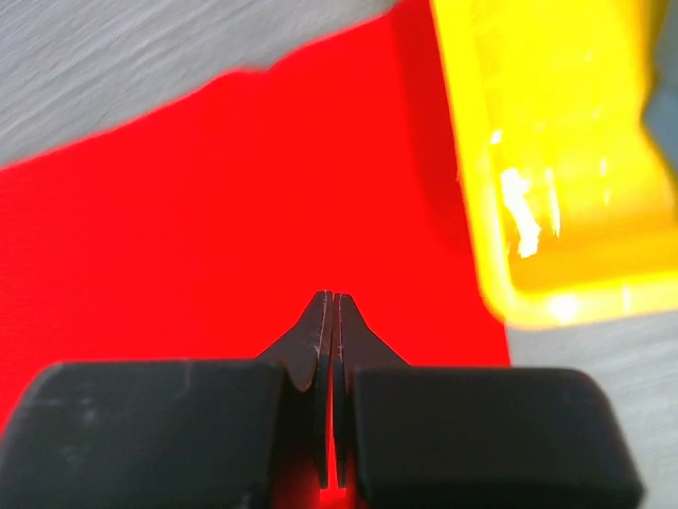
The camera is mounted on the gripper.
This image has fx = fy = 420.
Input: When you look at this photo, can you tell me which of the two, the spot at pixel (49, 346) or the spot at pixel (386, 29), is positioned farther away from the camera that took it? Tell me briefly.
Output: That would be the spot at pixel (49, 346).
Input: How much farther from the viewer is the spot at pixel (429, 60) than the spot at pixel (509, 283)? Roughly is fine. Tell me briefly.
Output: About 5 cm further away.
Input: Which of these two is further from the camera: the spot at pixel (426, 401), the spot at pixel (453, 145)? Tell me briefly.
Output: The spot at pixel (453, 145) is more distant.
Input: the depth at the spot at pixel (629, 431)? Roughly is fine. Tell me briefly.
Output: The depth is 22 cm.
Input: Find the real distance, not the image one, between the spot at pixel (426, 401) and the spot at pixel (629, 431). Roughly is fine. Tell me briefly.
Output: That's roughly 26 cm.
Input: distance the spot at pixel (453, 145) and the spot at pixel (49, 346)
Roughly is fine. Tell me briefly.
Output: approx 28 cm
